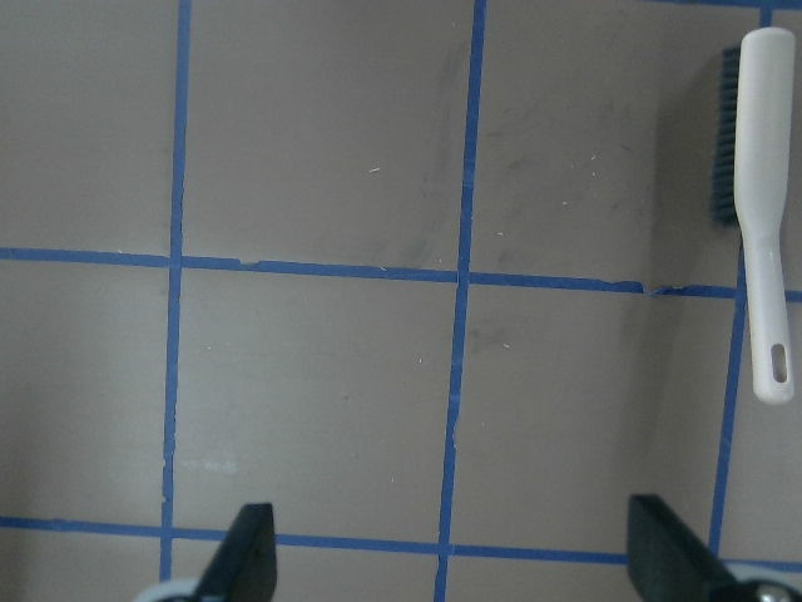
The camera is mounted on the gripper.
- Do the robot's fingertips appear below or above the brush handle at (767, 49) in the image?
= below
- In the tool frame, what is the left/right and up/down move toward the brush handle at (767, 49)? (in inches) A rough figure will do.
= 10 to the right; 8 up
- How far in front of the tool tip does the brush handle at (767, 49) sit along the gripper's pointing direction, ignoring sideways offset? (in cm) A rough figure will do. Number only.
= 29
